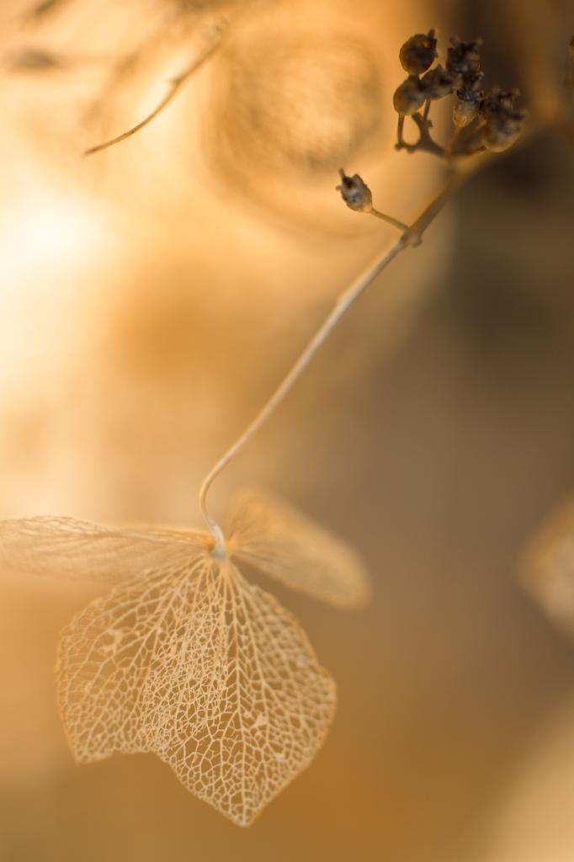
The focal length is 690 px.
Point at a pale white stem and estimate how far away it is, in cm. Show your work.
Pixel: (318, 342)
Endpoints: (202, 512), (460, 173)
Size in the image = √((460 - 202)² + (512 - 173)²) = 426 px
Real size ≈ 2.4 cm
Distance from the camera = focal length × real size / size in the image = 690 × 2.4 / 426 = 3.9 cm
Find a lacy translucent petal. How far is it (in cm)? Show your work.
Pixel: (199, 683)
Endpoints: (66, 630), (322, 738)
Size in the image = √((322 - 66)² + (738 - 630)²) = 278 px
Real size ≈ 1.6 cm
Distance from the camera = focal length × real size / size in the image = 690 × 1.6 / 278 = 4.0 cm
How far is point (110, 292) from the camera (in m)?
0.056
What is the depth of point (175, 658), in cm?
3.9
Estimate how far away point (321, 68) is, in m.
0.049
